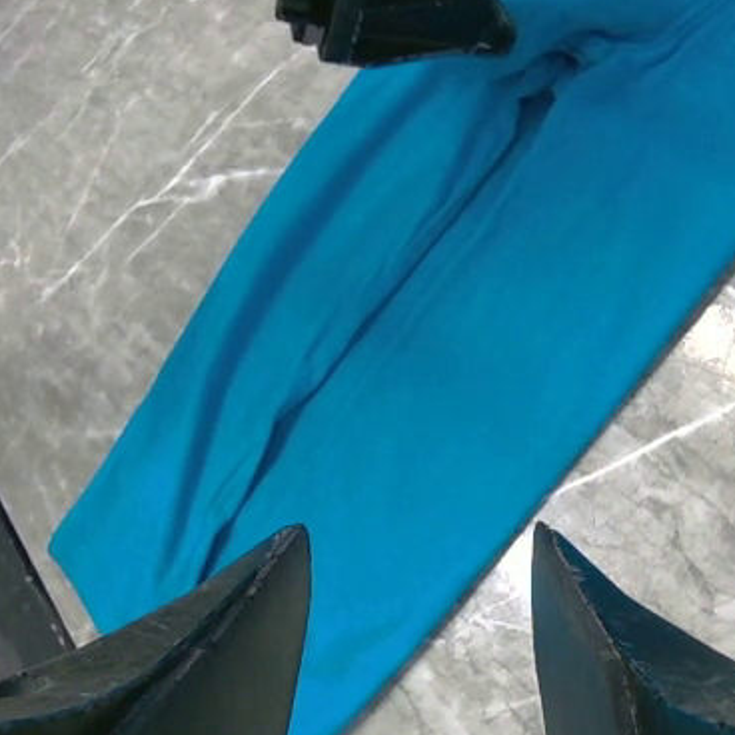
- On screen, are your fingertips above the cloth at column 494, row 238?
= no
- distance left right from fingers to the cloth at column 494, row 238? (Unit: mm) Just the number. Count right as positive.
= 25
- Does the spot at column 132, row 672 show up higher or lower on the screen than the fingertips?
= lower
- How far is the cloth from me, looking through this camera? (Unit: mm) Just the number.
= 350
